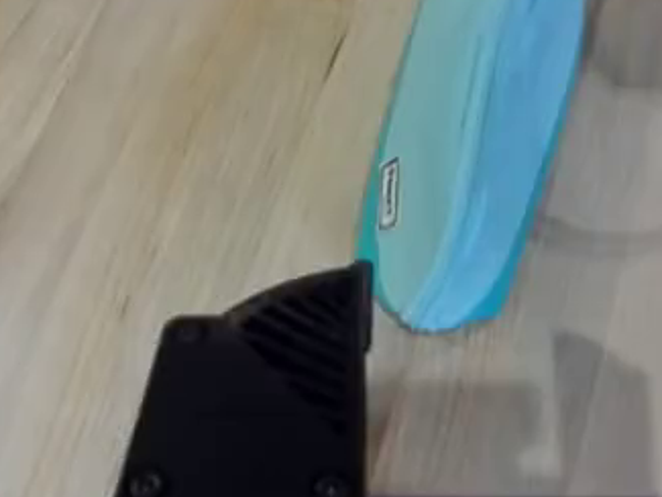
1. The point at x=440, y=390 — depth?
Around 367 mm.
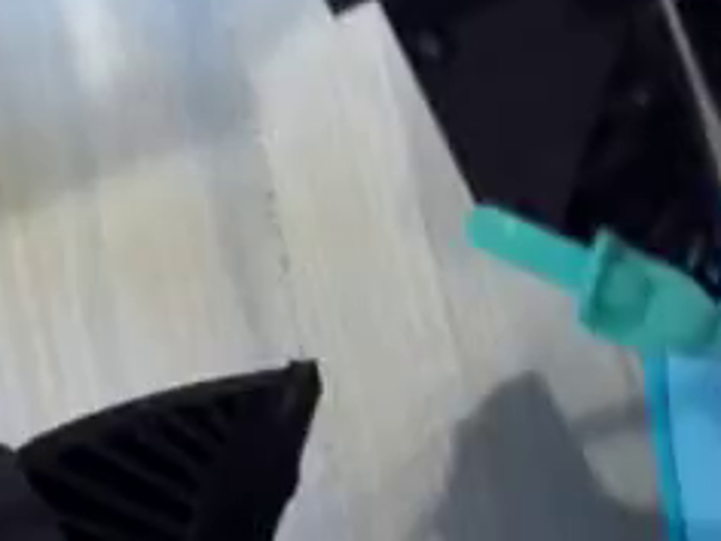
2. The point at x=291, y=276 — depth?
Around 348 mm.
